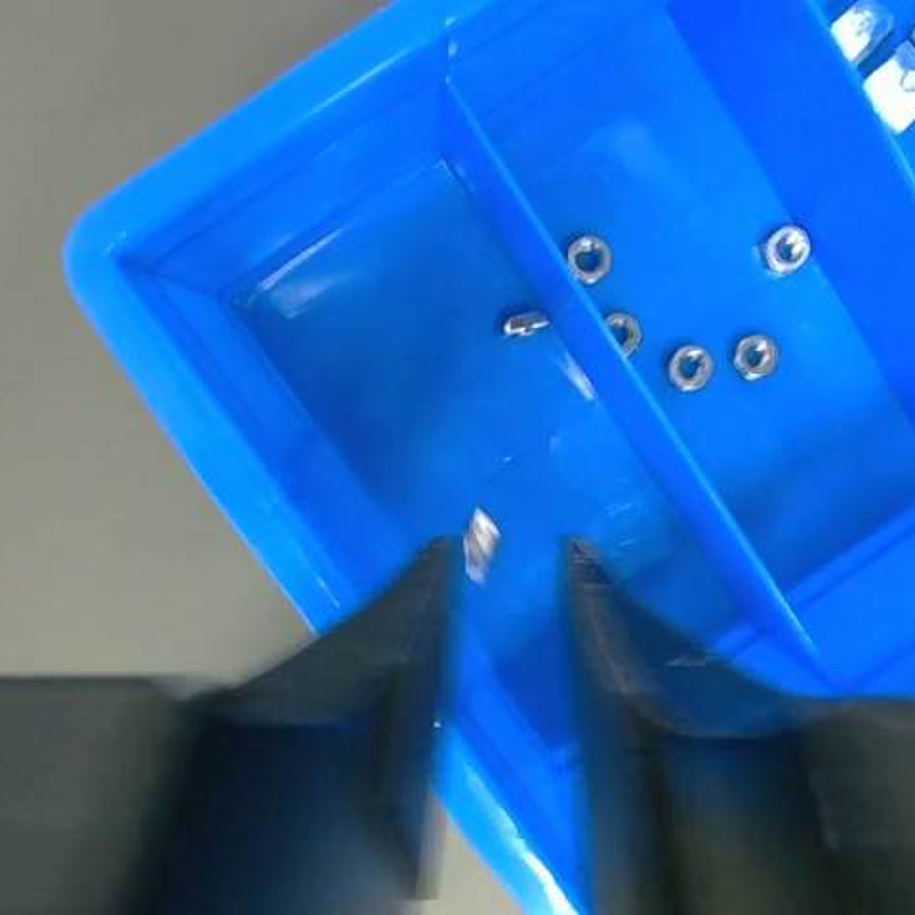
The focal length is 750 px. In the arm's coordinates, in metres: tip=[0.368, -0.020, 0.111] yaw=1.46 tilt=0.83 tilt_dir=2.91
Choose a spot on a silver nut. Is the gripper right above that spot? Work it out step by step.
Silver nut: at (755, 357)
Where the gripper would land: (477, 506)
Gap right in the picture: about 0.090 m
Gap up in the picture: about 0.047 m
Picture right, in the arm's axes = (cos(yaw), sin(yaw)) = (cos(1.46), sin(1.46)) = (0.111, 0.994)
Picture up, in the arm's axes = (-sin(yaw), cos(yaw)) = (-0.994, 0.111)
Move = gap right * picture right + gap up * picture up = 0.090 * (0.111, 0.994) + 0.047 * (-0.994, 0.111) = (-0.037, 0.095) m
Goal = tip + move = (0.368, -0.020) + (-0.037, 0.095) = (0.331, 0.075) m
Distance to move = sqrt((-0.037)^2 + 0.095^2) = 0.102 m
Lined up (within 0.02 m)? 0.102 >= 0.02, so no
